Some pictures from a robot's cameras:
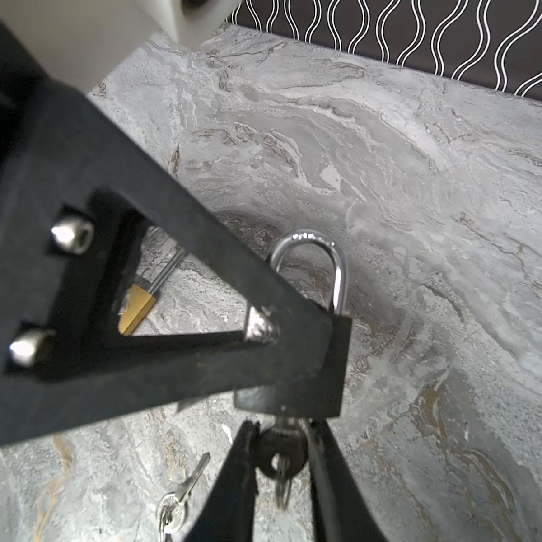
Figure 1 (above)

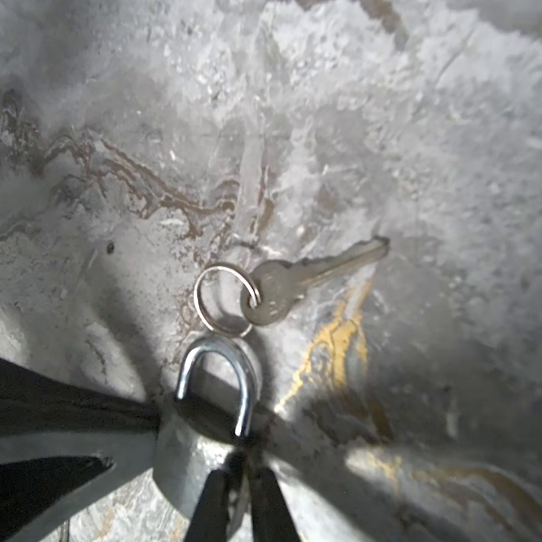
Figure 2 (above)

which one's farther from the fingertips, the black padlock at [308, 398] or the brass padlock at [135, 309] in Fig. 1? brass padlock
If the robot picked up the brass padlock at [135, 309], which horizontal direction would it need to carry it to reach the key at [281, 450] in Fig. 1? right
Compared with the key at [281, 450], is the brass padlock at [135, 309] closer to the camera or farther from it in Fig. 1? farther
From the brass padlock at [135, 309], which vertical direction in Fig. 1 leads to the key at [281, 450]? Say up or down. down
